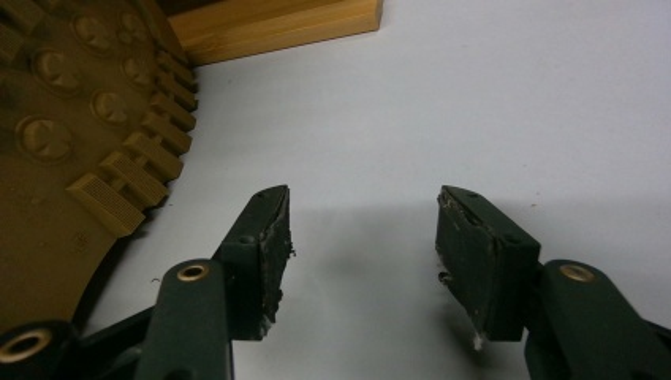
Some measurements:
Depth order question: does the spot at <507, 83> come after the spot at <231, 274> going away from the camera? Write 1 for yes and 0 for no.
1
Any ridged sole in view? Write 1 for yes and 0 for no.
1
